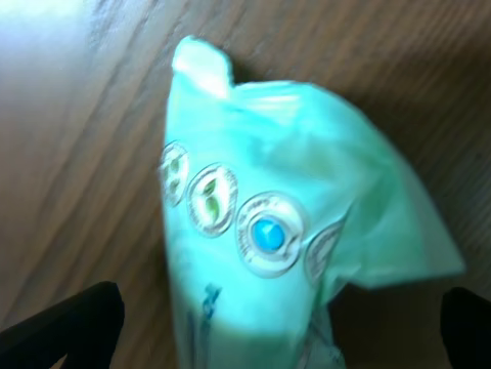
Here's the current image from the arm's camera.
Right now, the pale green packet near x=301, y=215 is 1.9 inches from the gripper tips.
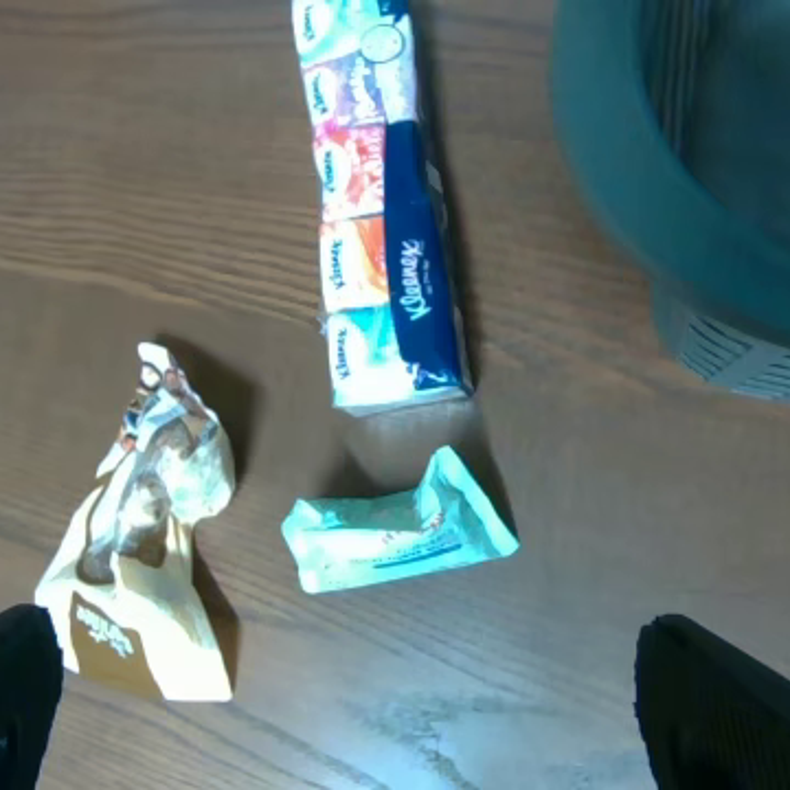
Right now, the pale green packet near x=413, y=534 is 11.2 inches from the gripper tips.
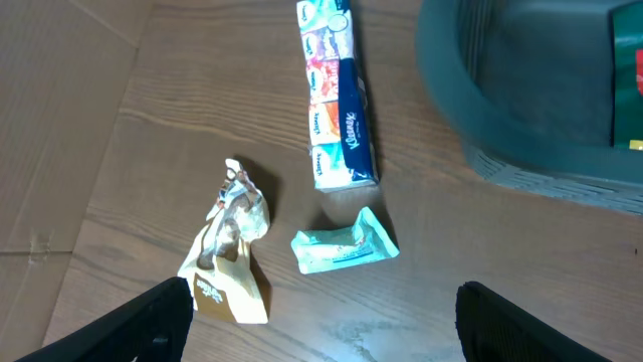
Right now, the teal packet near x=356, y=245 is 11.1 inches from the gripper tips.
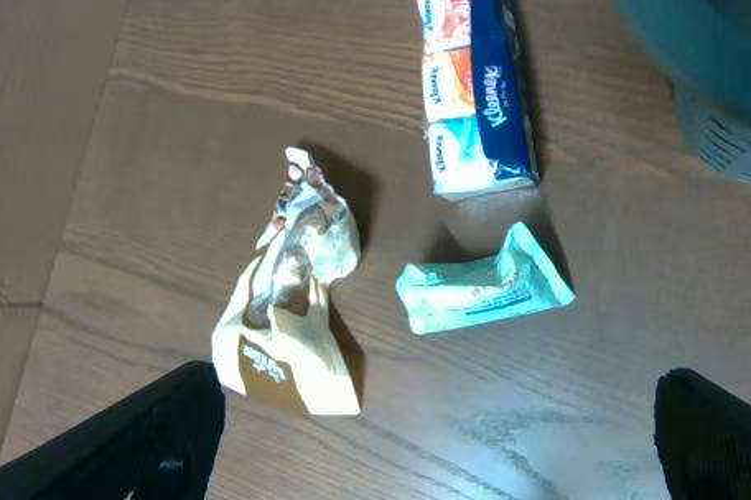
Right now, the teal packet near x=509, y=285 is 11.1 inches from the gripper tips.
